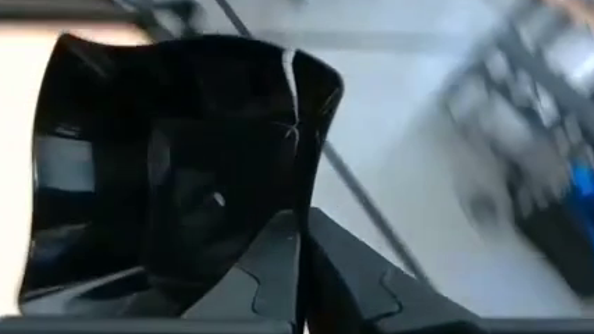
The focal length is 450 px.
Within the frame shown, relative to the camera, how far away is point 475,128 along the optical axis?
280.6cm

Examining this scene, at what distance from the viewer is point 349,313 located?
6.8 cm

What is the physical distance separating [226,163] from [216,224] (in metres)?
0.019

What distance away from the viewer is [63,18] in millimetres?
533

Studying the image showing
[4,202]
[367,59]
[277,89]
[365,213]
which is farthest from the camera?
[367,59]

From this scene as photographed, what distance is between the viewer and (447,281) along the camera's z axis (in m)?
1.837

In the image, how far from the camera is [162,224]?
0.475 feet

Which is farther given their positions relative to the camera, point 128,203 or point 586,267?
point 586,267

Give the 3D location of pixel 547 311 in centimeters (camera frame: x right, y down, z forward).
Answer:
(103.2, 59.7, 200.2)

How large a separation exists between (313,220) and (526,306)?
215.7 centimetres

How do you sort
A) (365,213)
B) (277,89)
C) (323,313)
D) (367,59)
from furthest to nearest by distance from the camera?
(367,59)
(365,213)
(277,89)
(323,313)

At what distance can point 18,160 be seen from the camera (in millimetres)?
391

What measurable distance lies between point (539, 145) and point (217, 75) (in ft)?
9.804

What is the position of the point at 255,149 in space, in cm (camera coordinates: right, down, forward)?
(-1.3, -0.5, 13.6)

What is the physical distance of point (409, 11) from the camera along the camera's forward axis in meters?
3.624

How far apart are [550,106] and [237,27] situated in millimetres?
1821

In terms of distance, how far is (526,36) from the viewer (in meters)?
2.637

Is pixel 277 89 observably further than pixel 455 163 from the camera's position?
No

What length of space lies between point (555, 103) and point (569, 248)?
29.67 inches

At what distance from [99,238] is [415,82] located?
2.882 meters

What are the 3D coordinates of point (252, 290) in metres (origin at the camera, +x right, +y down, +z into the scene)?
(-0.007, 0.018, 0.066)

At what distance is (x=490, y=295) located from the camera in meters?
1.903

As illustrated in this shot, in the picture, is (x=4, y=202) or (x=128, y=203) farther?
(x=4, y=202)
